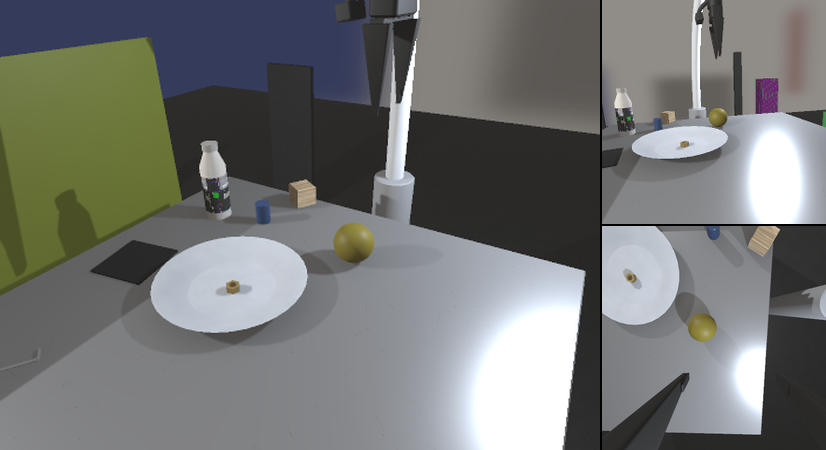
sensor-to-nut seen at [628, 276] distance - 342 mm
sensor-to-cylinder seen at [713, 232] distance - 288 mm
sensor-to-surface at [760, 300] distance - 340 mm
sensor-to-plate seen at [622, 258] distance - 339 mm
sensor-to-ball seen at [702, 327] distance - 296 mm
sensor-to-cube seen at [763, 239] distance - 277 mm
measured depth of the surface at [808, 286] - 1187 mm
